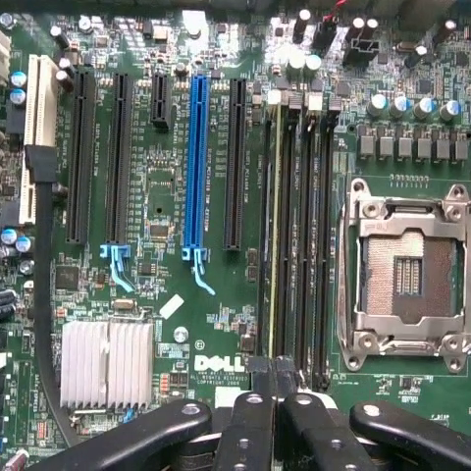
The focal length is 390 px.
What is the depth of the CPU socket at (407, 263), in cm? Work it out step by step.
Actual size: about 8.4 cm
Edges: (407, 198), (407, 355)
Apparent size = 355 - 198 = 157 px
Distance = focal length * actual size / apparent size = 390 * 8.4 / 157 = 20.9 cm
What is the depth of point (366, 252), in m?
0.205
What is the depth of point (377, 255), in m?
0.206
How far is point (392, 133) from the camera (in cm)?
21.1
